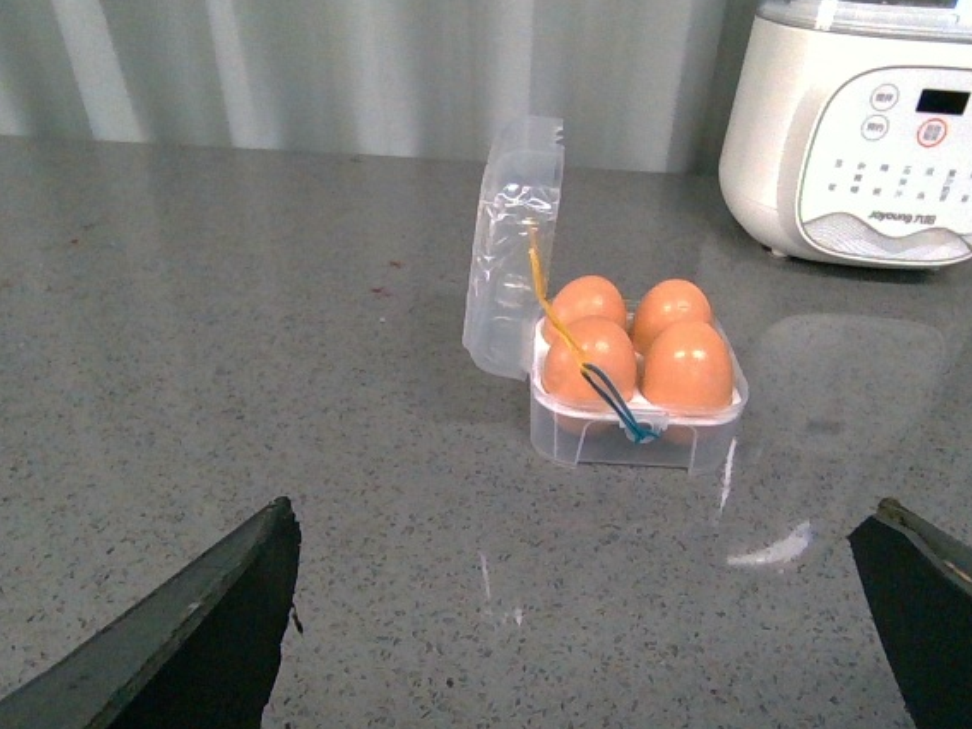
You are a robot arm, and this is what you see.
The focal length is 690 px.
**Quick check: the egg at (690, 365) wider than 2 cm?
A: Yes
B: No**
A: Yes

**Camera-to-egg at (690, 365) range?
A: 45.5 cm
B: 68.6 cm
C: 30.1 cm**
C: 30.1 cm

